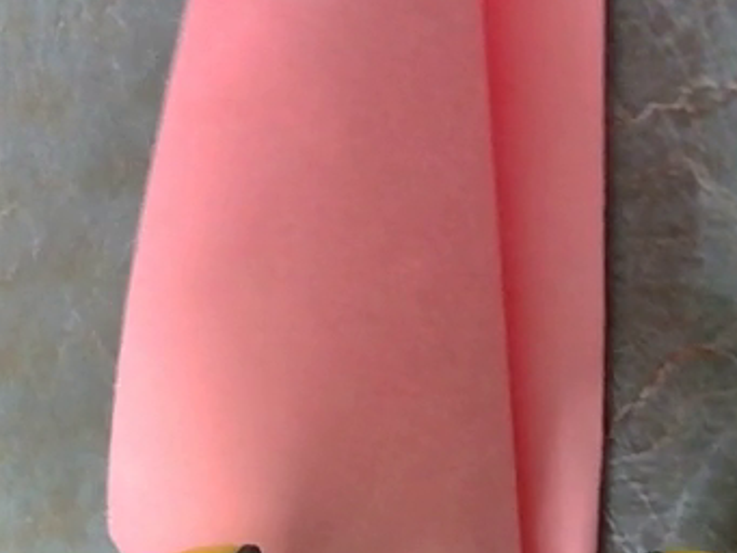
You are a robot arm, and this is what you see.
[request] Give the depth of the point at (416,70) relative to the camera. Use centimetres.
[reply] The distance from the camera to the point at (416,70) comes out to 10.6 cm.
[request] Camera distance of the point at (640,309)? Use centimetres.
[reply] From the lens, the point at (640,309) is about 9.8 cm away.
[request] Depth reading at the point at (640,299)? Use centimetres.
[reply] The point at (640,299) lies at roughly 9.8 cm from the camera.
